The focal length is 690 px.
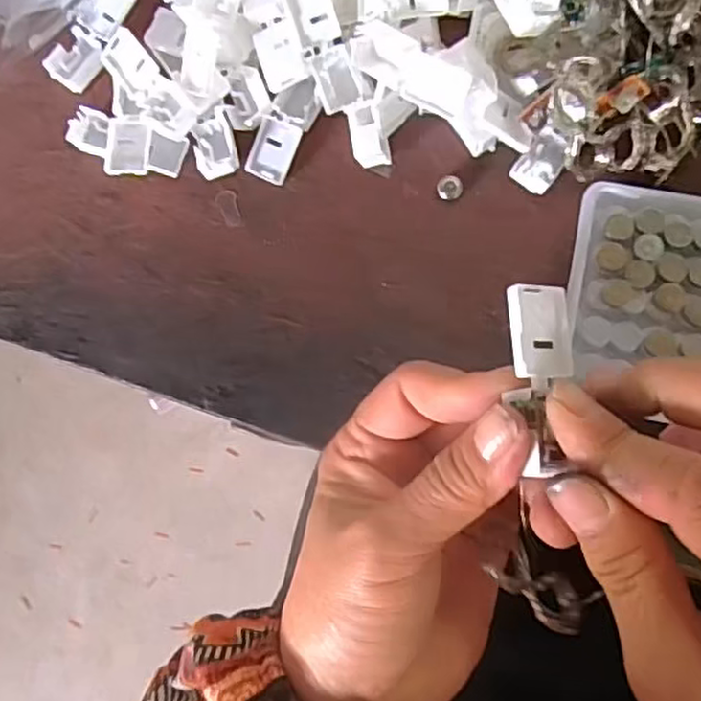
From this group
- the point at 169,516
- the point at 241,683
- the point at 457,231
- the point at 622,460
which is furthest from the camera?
the point at 169,516

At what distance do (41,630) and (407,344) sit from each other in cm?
100.3

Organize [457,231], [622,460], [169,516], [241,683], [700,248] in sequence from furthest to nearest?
[169,516]
[457,231]
[700,248]
[241,683]
[622,460]

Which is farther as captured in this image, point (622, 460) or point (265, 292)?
point (265, 292)

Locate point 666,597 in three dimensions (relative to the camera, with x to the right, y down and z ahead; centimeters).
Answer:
(7.9, 6.1, 17.2)

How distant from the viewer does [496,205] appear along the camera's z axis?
309 mm

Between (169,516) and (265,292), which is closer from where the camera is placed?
(265,292)

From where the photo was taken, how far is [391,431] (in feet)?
0.762

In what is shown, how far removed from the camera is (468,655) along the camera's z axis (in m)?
0.228

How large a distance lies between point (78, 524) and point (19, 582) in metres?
0.122

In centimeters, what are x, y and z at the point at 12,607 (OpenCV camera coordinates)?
(-51.6, 39.3, 105.8)

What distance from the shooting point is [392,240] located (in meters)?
0.314

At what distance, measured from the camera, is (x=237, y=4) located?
29.9cm

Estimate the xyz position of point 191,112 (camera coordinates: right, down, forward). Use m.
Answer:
(-0.072, -0.107, 0.312)

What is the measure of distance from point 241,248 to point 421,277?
0.279 feet

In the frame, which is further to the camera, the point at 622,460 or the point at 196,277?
the point at 196,277

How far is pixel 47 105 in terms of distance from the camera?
33.9cm

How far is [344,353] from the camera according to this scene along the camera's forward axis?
31.0 cm

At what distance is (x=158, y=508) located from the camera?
41.26 inches

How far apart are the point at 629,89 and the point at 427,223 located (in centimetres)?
9.8

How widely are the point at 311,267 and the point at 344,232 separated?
0.022 metres

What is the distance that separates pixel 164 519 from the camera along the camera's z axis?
3.440 feet

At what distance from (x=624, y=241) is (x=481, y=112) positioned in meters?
0.083
